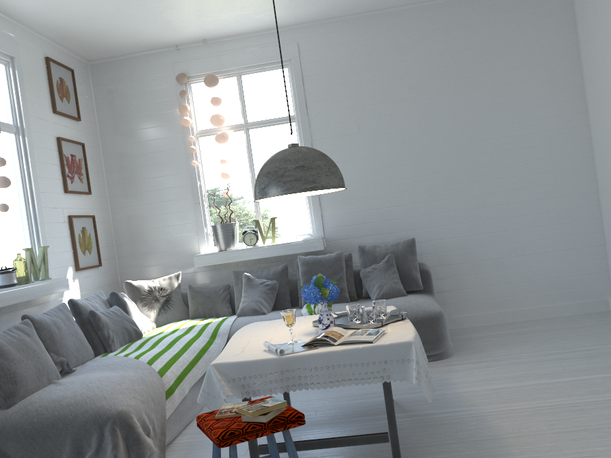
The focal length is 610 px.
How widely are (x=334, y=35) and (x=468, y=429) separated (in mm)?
4758

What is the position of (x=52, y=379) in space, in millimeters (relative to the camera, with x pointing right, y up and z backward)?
(-1766, -1048, -4205)

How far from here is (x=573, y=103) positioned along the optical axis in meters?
6.72

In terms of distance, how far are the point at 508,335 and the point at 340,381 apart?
3.49m

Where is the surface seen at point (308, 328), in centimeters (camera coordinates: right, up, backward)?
(2, -66, -403)

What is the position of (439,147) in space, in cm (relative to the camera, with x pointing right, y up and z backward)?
(151, 92, -687)

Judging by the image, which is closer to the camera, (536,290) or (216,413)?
(216,413)

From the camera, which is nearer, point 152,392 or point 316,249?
point 152,392

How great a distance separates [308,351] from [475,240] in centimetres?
406

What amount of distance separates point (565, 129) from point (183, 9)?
4.27 metres

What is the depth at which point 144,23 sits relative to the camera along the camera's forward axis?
625cm

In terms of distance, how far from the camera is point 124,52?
709 centimetres

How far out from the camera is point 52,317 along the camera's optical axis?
15.7ft

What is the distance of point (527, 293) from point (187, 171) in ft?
13.5

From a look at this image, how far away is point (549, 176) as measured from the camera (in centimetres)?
676

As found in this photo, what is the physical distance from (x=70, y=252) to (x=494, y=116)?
15.7 feet

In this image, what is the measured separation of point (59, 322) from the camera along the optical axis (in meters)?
4.78

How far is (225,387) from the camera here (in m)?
3.20

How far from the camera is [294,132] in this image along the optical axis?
279 inches

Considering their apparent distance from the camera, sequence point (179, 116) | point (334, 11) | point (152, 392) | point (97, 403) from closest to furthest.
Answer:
point (97, 403) → point (152, 392) → point (334, 11) → point (179, 116)

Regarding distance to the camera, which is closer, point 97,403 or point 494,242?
point 97,403

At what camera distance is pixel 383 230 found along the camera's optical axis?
6.95 m

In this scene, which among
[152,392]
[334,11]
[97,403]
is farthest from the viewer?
[334,11]
